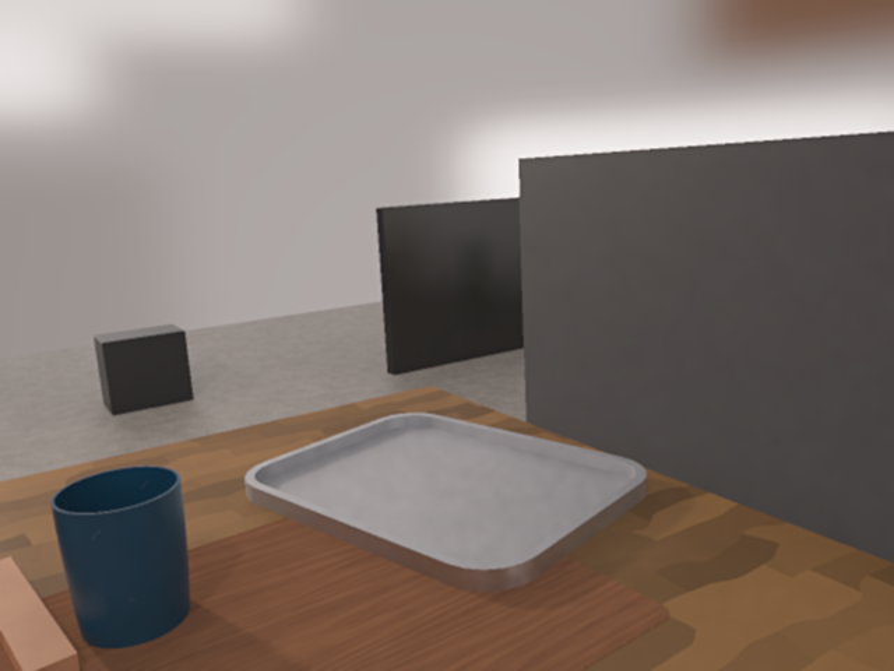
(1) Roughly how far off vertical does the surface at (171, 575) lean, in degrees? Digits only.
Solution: 3
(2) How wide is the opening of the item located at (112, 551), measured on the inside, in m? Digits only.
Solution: 0.054
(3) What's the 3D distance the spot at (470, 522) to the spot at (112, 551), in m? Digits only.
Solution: 0.200
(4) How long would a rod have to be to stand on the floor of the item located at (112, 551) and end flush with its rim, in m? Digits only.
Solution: 0.066
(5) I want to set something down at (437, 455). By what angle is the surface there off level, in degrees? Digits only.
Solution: 0
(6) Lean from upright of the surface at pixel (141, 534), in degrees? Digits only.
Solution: 1
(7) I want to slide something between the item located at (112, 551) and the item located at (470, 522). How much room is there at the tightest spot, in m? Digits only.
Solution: 0.088
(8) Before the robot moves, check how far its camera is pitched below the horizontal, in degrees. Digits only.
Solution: 12
